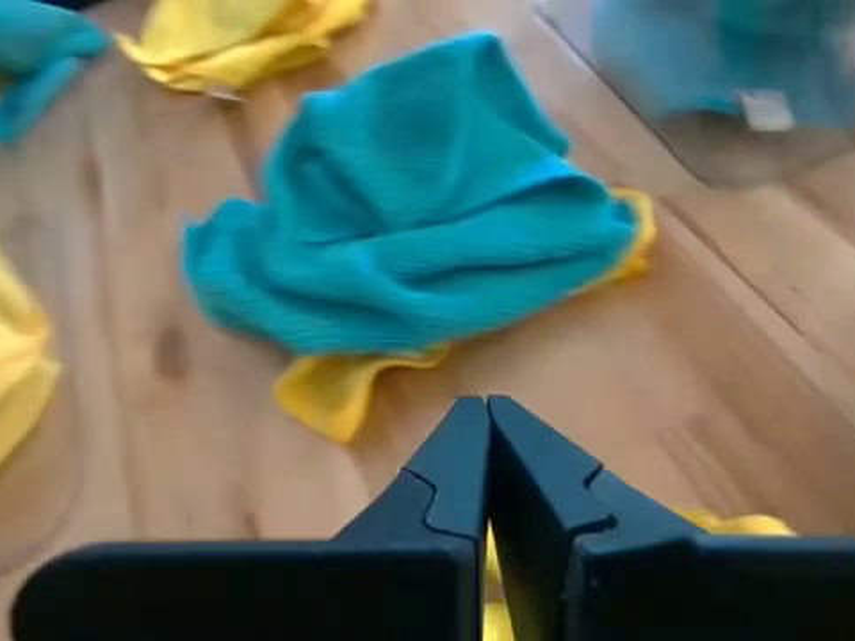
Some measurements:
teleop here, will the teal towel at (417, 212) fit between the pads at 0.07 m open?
No
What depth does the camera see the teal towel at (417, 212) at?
251 mm
